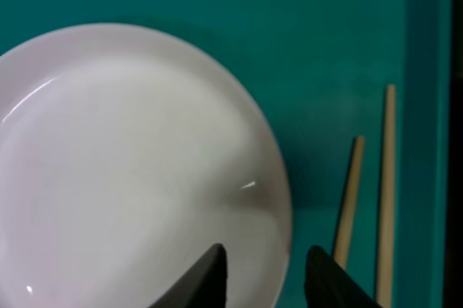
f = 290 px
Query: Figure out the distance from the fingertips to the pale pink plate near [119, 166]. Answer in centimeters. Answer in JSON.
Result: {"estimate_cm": 9.1}
